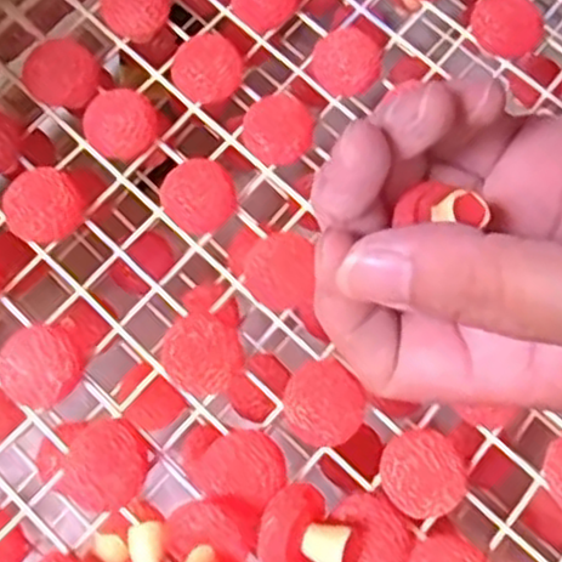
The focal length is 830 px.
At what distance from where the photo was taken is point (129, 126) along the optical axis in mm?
244

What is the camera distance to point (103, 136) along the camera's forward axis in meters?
0.244

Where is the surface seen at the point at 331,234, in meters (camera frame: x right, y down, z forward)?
(0.012, -0.011, 0.193)

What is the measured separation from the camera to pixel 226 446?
0.744 ft

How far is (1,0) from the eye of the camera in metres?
0.261

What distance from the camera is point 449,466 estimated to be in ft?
0.732

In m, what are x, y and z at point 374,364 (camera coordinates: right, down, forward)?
(0.023, 0.020, 0.209)

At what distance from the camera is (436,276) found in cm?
17.6

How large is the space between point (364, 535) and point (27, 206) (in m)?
0.126

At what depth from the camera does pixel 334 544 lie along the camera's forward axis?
209 millimetres

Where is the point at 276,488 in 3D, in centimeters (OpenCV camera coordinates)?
(-0.1, 5.1, 22.1)

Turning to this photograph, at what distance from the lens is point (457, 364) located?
0.669 feet

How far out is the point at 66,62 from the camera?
0.807ft
